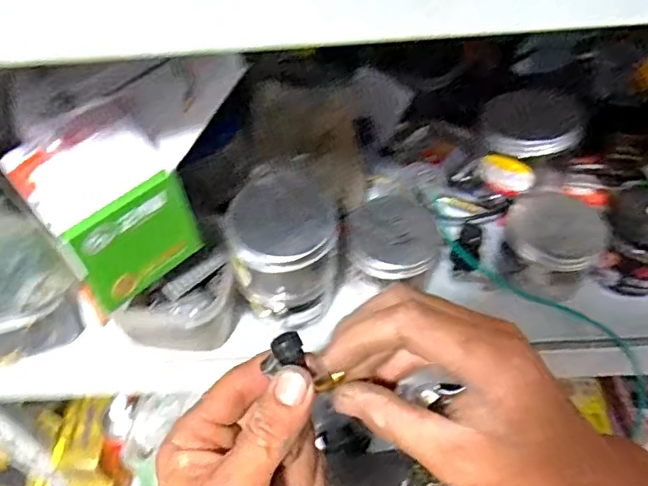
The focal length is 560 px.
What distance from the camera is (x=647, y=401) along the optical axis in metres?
0.77

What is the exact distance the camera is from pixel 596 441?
0.28 meters

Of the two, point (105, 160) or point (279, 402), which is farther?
point (105, 160)

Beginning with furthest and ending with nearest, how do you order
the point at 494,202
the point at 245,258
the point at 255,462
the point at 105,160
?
the point at 494,202 > the point at 245,258 > the point at 105,160 > the point at 255,462

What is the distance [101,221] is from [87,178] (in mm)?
32

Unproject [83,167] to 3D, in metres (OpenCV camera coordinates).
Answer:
(-0.163, -0.051, 0.368)

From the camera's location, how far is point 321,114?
546 mm

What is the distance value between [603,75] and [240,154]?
0.38 meters

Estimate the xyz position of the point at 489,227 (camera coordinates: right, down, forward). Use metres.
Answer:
(0.162, -0.015, 0.562)

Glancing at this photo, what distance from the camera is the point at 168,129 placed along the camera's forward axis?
0.39 meters

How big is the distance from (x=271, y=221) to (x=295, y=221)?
0.059 ft

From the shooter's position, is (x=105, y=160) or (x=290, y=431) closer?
(x=290, y=431)

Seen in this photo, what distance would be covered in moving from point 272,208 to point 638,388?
2.006 feet

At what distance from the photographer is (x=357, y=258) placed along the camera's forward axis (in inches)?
19.47

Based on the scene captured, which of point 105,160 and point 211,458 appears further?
point 105,160

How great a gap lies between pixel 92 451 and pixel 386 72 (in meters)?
0.58

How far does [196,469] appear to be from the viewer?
26.0cm

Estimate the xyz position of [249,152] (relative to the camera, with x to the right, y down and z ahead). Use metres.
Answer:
(-0.071, -0.086, 0.532)

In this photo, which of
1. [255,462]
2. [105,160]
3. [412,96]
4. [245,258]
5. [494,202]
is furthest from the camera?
[412,96]

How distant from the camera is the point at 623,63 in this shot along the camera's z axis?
580 mm

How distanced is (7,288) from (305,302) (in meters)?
0.26

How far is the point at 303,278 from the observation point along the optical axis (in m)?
0.47

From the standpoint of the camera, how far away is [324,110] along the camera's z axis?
0.55 meters
